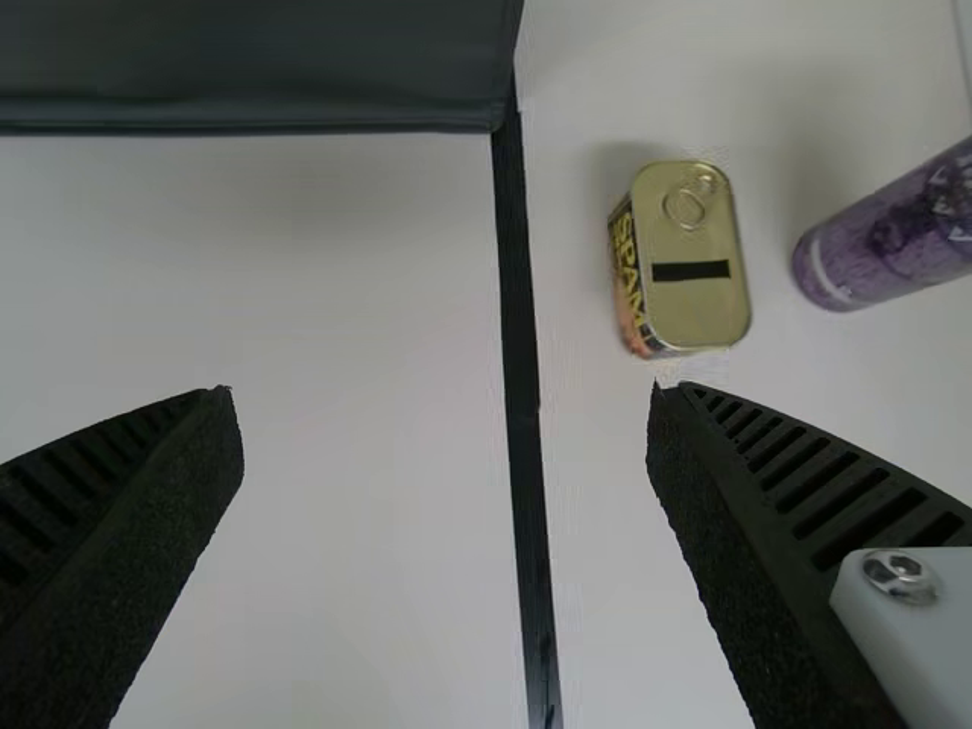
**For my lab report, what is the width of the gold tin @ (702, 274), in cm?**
~6.5 cm.

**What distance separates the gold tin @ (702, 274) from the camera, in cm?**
~30.8 cm.

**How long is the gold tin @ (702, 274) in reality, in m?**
~0.101 m.

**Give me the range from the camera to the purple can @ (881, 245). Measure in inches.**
~11.6 in.

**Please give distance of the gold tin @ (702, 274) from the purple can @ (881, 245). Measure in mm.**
~87 mm.

